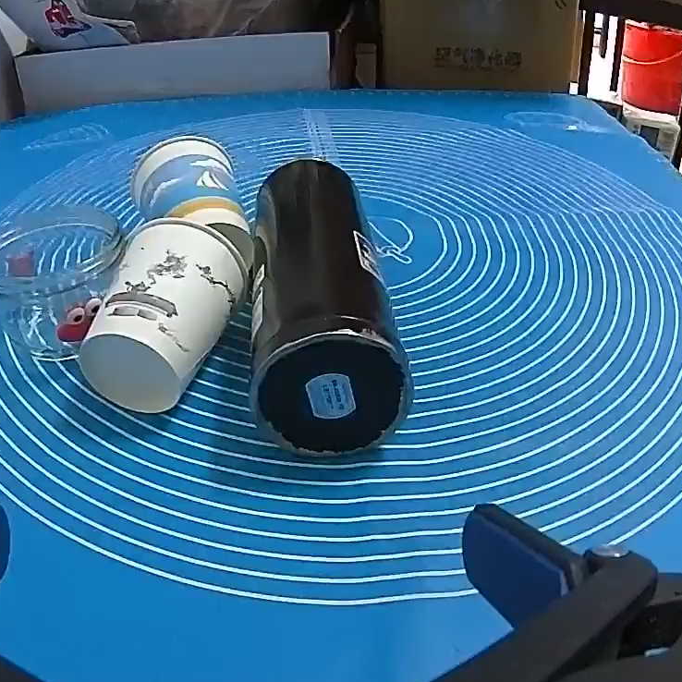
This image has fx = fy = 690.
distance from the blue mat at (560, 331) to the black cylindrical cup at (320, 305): 168 mm
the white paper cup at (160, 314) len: 99 mm
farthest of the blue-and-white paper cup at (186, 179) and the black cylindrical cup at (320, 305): The blue-and-white paper cup
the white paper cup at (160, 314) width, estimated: 57 mm
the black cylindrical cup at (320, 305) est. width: 59 mm
